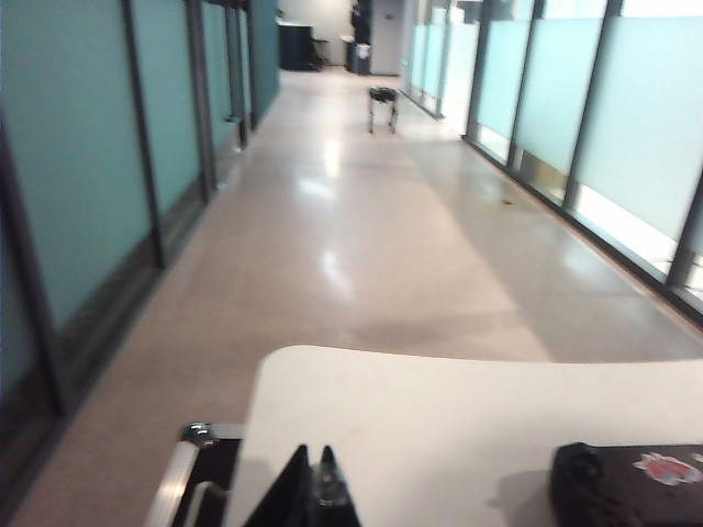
Input: how far left right up down to get on the red sticker located at column 670, row 471
A. left 26.8 cm, then up 27.7 cm
B. right 26.8 cm, then down 27.7 cm
C. right 26.8 cm, then up 27.7 cm
D. left 26.8 cm, then down 27.7 cm
Output: B
Input: What's the approach-axis offset to the red sticker located at column 670, row 471 from the fingertips?
A. 22.1 cm
B. 11.7 cm
Output: A
